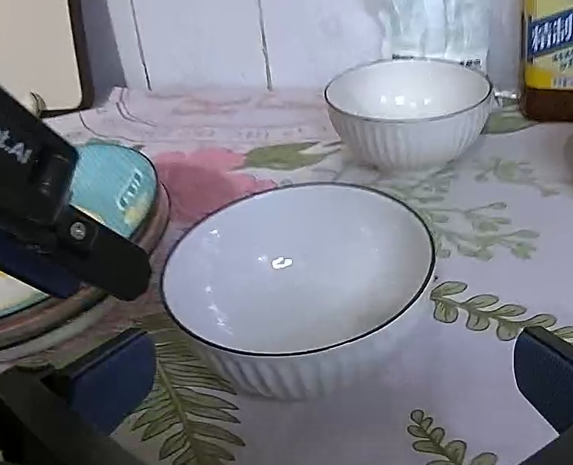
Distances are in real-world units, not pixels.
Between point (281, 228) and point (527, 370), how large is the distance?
0.670ft

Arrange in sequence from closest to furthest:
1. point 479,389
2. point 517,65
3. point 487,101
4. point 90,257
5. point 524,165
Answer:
point 90,257, point 479,389, point 487,101, point 524,165, point 517,65

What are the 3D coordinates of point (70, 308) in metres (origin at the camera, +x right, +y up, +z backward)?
(-0.110, -0.039, -0.282)

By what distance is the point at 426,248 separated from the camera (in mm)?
244

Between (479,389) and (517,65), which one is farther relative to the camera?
(517,65)

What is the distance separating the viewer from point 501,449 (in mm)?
221

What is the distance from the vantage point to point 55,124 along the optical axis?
1.999 feet

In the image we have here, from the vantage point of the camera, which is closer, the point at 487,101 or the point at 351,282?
the point at 351,282

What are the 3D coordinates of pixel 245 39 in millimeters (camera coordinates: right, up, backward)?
(-44, 199, -580)

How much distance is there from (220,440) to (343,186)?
13.8cm

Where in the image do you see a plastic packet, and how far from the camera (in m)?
[436,6], 0.461 m

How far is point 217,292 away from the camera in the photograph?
0.291 meters

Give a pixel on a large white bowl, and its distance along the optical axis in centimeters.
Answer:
(300,279), 32.1 centimeters

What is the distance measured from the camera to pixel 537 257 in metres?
0.319

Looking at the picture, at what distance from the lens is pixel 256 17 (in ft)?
1.848

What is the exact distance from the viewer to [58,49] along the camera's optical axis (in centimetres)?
59.5

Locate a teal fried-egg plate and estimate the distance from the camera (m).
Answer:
[116,193], 0.392 m

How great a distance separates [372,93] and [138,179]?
0.192 metres

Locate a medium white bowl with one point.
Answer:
[409, 119]

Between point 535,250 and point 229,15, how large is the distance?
0.398 m

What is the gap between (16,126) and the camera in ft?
0.390
